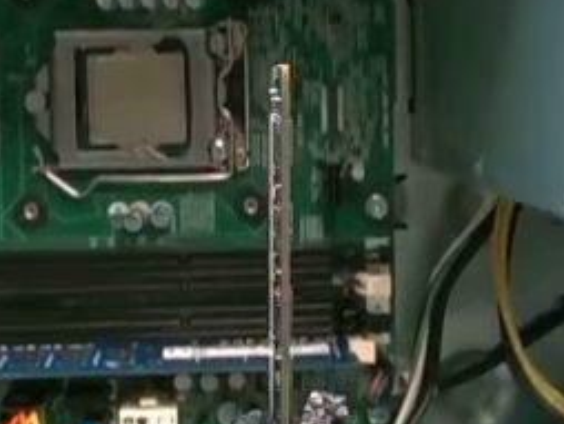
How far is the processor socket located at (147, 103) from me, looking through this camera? 29.5 cm
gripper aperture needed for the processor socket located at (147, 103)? 4.7 cm
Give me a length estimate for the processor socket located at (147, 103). 7.2 cm
